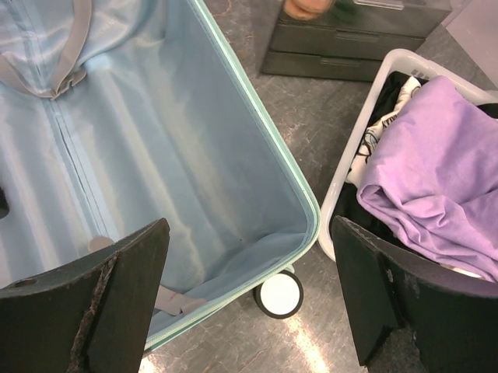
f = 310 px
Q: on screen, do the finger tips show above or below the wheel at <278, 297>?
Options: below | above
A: above
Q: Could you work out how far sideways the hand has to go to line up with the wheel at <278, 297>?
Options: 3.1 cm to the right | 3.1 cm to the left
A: 3.1 cm to the right
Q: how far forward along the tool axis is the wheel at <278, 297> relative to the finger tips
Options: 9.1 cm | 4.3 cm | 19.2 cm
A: 4.3 cm
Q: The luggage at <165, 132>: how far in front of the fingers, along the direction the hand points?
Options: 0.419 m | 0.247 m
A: 0.247 m
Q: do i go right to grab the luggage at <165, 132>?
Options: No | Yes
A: No
